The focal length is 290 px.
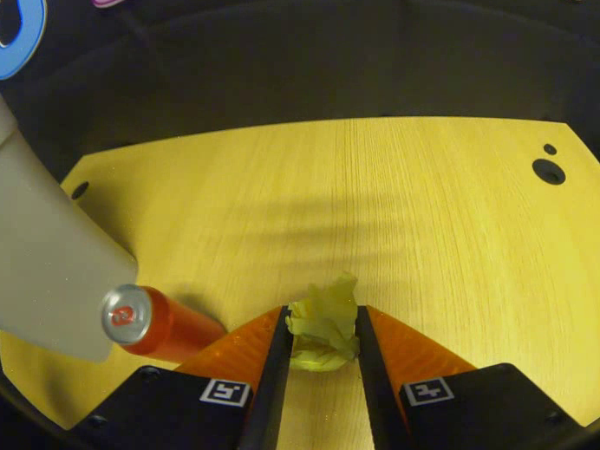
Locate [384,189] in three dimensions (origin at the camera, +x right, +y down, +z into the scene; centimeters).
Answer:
(10.5, -4.9, 32.8)

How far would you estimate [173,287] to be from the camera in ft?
0.912

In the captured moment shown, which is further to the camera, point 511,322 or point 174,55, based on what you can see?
point 174,55

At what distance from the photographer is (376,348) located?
10.4 centimetres

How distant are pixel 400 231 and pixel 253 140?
288mm

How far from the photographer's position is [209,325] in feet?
0.682

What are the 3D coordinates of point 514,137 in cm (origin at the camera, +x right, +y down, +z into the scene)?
(38.1, -16.6, 35.5)

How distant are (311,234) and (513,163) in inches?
13.21

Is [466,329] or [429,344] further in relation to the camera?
[466,329]

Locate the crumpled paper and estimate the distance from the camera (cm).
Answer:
[323,332], 12.8 cm

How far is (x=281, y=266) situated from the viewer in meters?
0.279

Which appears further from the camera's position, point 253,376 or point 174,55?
point 174,55

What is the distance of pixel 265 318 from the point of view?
14.1cm

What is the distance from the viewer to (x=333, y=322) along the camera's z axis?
13.3cm

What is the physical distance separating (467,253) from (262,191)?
10.27 inches

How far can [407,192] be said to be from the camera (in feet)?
1.052

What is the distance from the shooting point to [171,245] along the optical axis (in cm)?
31.3

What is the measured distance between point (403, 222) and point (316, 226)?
0.098 metres
